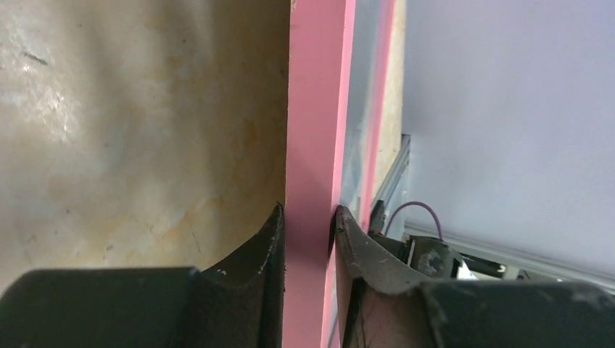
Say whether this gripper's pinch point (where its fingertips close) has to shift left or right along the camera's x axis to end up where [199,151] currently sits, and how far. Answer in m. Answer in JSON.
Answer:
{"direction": "left", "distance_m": 0.067}

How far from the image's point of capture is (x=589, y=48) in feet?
1.60

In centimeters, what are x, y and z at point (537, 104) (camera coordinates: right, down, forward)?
(40.8, -12.6, 56.4)

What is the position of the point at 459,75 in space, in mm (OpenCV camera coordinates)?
(280, -188, 595)

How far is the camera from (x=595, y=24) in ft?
1.53

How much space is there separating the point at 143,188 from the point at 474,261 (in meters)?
0.81

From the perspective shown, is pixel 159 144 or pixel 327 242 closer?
pixel 327 242

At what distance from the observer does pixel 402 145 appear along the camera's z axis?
0.70m

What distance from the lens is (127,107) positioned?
0.14 m

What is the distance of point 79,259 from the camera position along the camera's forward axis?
0.14 meters

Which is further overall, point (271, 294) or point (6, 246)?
point (6, 246)

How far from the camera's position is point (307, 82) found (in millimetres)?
112

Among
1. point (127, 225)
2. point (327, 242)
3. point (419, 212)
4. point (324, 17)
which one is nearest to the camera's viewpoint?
point (324, 17)

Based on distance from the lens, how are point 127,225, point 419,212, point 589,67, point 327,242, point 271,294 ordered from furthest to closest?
point 419,212 → point 589,67 → point 127,225 → point 327,242 → point 271,294

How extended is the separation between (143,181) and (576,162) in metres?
0.73

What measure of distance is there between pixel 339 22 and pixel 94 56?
10.0cm

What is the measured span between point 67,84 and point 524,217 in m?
0.83

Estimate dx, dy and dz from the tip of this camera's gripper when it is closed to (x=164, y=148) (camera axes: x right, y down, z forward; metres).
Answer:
(-0.078, -0.032, 0.014)

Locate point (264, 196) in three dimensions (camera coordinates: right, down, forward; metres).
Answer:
(-0.039, 0.019, 0.255)

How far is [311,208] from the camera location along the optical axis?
4.86 inches

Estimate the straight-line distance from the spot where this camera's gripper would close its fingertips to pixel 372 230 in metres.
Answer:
0.43

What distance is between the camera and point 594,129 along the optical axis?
1.788 feet

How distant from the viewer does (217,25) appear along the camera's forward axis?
0.587 ft

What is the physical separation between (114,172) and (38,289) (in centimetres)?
12.7

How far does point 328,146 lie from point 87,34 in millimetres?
105

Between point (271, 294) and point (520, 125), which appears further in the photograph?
point (520, 125)

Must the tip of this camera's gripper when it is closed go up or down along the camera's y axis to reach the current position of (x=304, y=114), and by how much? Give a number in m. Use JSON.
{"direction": "up", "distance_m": 0.041}
